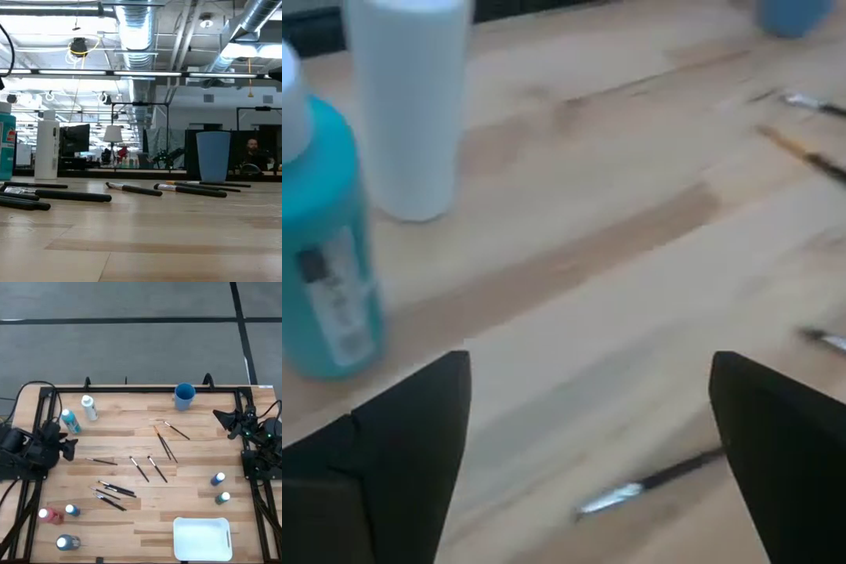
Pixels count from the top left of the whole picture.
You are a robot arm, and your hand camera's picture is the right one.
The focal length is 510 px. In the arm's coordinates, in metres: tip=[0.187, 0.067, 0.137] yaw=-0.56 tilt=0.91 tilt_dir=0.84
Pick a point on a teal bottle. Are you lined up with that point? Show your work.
Teal bottle: pixel (285, 235)
Spot straight below the gripper: (508, 492)
Error right in the picture ≈ -0.080 m
Error up in the picture ≈ 0.043 m
Picture right, in the arm's axes = (cos(yaw), sin(yaw)) = (cos(-0.56), sin(-0.56)) = (0.847, -0.531)
Picture up, in the arm's axes = (-sin(yaw), cos(yaw)) = (0.531, 0.847)
Move = error right · picture right + error up · picture up = -0.080 · (0.847, -0.531) + 0.043 · (0.531, 0.847) = (-0.045, 0.079) m
Target = tip + move = (0.187, 0.067) + (-0.045, 0.079) = (0.142, 0.146) m
Length of the move = √((-0.045)² + 0.079²) = 0.091 m
Lined up (within 0.02 m)? 0.091 ≥ 0.02, so no
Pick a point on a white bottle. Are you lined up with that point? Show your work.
White bottle: pixel (411, 102)
Spot straight below the gripper: (508, 492)
Error right in the picture ≈ -0.061 m
Error up in the picture ≈ 0.140 m
Picture right, in the arm's axes = (cos(yaw), sin(yaw)) = (cos(-0.56), sin(-0.56)) = (0.847, -0.531)
Picture up, in the arm's axes = (-sin(yaw), cos(yaw)) = (0.531, 0.847)
Move = error right · picture right + error up · picture up = -0.061 · (0.847, -0.531) + 0.140 · (0.531, 0.847) = (0.023, 0.151) m
Target = tip + move = (0.187, 0.067) + (0.023, 0.151) = (0.210, 0.218) m
Length of the move = √(0.023² + 0.151²) = 0.153 m
Lined up (within 0.02 m)? 0.153 ≥ 0.02, so no
